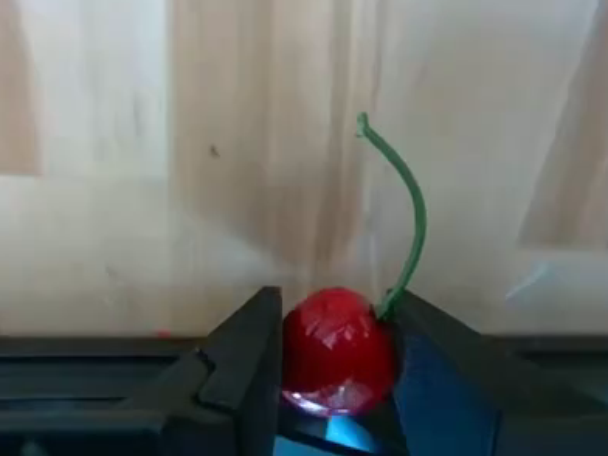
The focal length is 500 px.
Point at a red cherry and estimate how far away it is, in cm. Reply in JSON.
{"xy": [338, 355], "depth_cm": 9.6}
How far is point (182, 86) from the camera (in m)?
0.122
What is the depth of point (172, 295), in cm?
15.0
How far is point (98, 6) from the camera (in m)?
0.111
